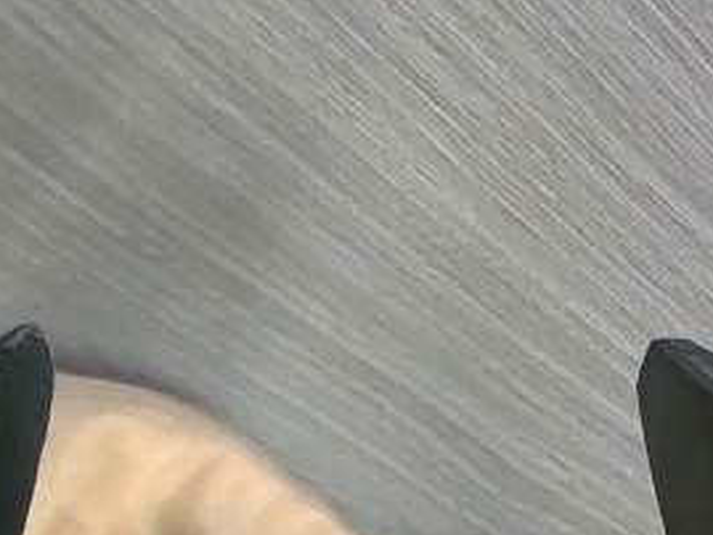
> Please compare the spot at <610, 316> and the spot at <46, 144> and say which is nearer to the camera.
The spot at <46, 144>.
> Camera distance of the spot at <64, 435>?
22.0cm.
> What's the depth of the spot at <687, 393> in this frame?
13.0cm.
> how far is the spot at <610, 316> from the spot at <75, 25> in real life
17.4cm.
